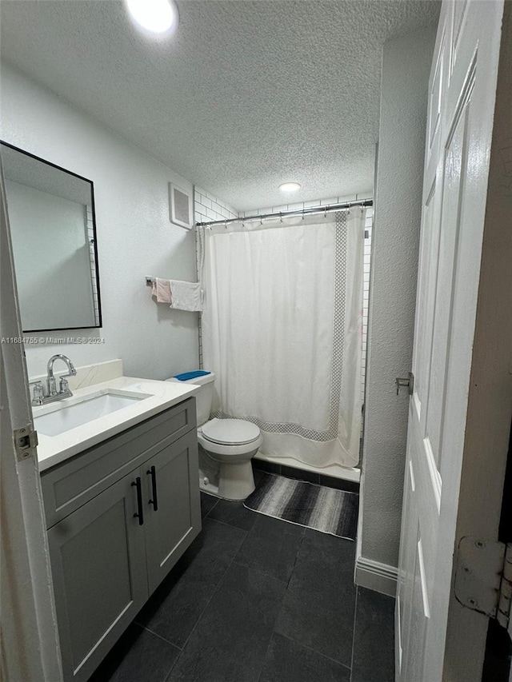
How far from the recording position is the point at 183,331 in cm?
220

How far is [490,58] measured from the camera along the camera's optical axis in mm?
268

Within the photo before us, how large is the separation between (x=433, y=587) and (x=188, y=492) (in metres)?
1.18

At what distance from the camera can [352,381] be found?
76.4 inches

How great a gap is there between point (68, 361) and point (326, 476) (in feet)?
5.88

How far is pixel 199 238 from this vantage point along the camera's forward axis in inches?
88.6

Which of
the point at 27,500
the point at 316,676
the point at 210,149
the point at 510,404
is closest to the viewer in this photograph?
the point at 510,404

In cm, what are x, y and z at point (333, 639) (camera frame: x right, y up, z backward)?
(30, -116, -108)

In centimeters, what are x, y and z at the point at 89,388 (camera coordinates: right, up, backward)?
(-87, -25, -145)

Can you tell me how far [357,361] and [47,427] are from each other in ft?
5.74

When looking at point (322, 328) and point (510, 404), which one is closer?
point (510, 404)

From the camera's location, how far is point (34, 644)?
565 mm

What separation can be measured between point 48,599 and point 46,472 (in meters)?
0.30

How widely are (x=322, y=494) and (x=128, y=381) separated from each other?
1490 mm

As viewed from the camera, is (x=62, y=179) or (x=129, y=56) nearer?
(x=129, y=56)

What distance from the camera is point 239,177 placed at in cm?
210

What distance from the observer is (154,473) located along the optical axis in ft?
3.76

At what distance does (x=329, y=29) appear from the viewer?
1.01 meters

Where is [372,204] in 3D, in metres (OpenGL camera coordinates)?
(0.72, 0.84, -1.71)

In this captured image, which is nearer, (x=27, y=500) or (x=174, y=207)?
(x=27, y=500)

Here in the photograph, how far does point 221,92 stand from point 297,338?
146 centimetres

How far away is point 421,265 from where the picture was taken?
936mm

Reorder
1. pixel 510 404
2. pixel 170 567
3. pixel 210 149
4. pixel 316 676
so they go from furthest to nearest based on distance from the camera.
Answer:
1. pixel 210 149
2. pixel 170 567
3. pixel 316 676
4. pixel 510 404
